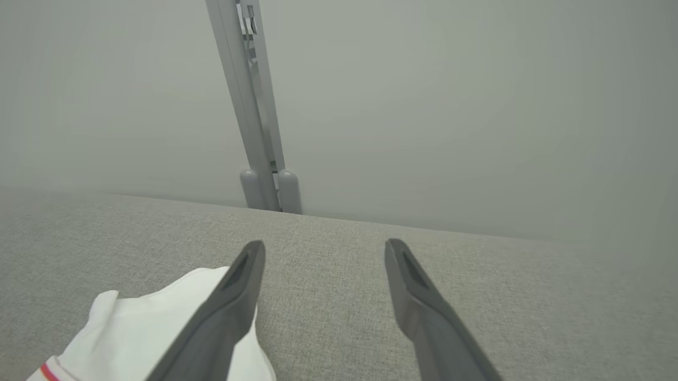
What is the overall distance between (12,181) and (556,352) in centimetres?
100.7

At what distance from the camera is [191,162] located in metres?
0.54

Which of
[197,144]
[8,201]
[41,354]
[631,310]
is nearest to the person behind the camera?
[41,354]

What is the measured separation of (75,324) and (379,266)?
223 mm

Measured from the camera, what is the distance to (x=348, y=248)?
24.9 centimetres

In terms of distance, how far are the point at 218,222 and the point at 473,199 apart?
38.5 centimetres

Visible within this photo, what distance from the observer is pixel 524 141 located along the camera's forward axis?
425 mm

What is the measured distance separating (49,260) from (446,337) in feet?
1.08

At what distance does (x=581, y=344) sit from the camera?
17.6 cm

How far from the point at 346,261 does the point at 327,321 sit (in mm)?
57

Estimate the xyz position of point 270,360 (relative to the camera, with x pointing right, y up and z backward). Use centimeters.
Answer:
(-4.1, -10.1, -16.6)

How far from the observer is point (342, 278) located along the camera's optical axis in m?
0.22

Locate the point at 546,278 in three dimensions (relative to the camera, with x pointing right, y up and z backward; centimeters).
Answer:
(15.5, -6.6, -22.3)

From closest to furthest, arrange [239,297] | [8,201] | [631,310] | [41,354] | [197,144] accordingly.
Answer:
[239,297], [41,354], [631,310], [8,201], [197,144]

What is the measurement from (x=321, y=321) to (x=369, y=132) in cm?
31.7

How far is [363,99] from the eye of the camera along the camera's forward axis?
424 mm

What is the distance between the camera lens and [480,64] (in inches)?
14.91

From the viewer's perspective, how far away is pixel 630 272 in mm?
228

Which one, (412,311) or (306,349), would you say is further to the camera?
(306,349)

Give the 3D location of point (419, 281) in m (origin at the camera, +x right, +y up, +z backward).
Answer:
(0.023, -0.026, -0.085)

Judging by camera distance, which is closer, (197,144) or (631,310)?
(631,310)

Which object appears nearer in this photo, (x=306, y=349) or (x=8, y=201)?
(x=306, y=349)

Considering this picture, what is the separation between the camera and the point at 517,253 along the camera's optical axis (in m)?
0.25
